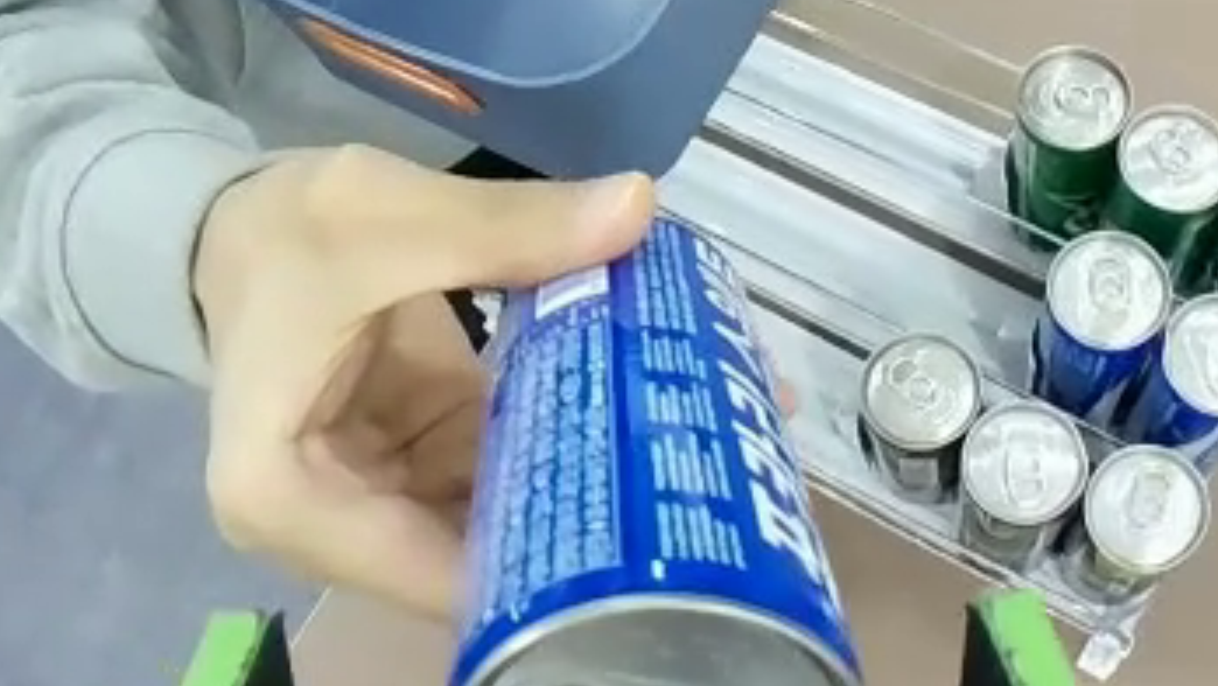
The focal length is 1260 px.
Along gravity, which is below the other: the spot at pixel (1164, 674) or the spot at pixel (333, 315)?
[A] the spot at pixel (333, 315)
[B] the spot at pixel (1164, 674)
B
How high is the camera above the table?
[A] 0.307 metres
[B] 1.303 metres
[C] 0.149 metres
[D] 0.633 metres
D
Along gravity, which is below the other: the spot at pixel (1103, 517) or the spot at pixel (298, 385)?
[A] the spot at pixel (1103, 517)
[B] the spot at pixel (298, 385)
A
